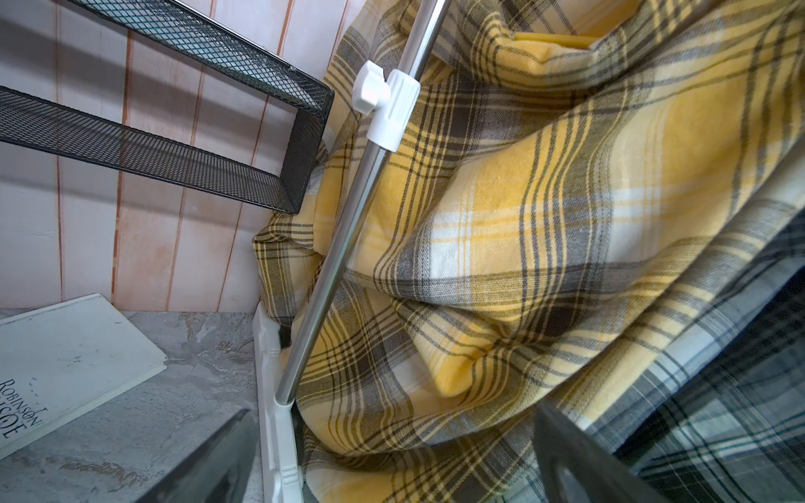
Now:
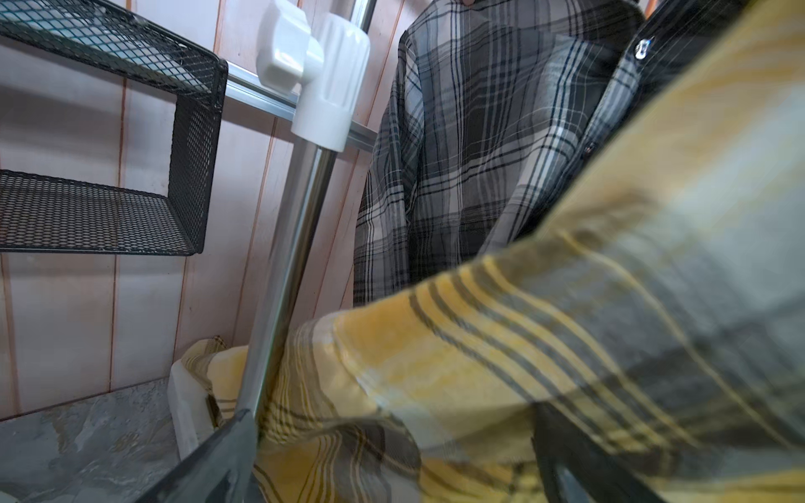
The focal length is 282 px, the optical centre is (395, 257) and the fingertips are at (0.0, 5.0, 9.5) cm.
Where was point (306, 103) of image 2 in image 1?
[375, 120]
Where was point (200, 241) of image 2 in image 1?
[298, 205]
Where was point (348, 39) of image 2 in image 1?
[405, 85]
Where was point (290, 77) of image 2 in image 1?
[369, 106]
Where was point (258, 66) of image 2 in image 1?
[353, 99]
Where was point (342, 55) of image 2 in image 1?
[401, 94]
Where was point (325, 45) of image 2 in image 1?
[392, 88]
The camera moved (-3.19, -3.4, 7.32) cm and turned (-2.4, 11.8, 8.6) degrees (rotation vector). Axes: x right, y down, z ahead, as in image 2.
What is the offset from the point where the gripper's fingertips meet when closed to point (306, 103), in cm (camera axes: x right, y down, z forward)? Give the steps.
Same point in image 1: (375, 120)
Lens distortion: small, but non-square pixels can throw off triangulation
Depth by eye ≈ 13.1 cm
Right of the camera ≈ -4.1 cm
Down from the camera ≈ -6.7 cm
Offset = (right, down, depth) − fingertips = (-4.1, -6.7, 13.1) − (0.0, 5.0, 9.5) = (-4.1, -11.7, 3.6) cm
Between the fingers? no
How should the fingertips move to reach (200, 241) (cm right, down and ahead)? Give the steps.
Same point in image 1: (298, 205)
Lens distortion: small, but non-square pixels can throw off triangulation
Depth by eye ≈ 21.4 cm
Right of the camera = (x − centre x) × depth ÷ focal length = (200 − 395) × 21.4 ÷ 282 = -14.8 cm
Down from the camera = (y − centre y) × depth ÷ focal length = (241 − 257) × 21.4 ÷ 282 = -1.2 cm
Offset = (right, down, depth) − fingertips = (-14.8, -1.2, 21.4) − (0.0, 5.0, 9.5) = (-14.8, -6.2, 11.9) cm
Between the fingers? no
